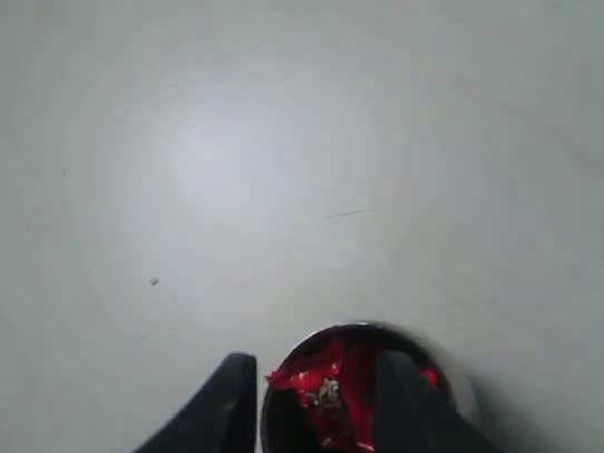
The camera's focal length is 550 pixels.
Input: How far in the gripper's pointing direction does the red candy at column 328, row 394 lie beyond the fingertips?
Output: roughly 5.7cm
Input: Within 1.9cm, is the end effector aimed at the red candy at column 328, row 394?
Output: no
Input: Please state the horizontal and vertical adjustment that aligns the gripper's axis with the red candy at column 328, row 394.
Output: right: 0.4cm, down: 4.1cm
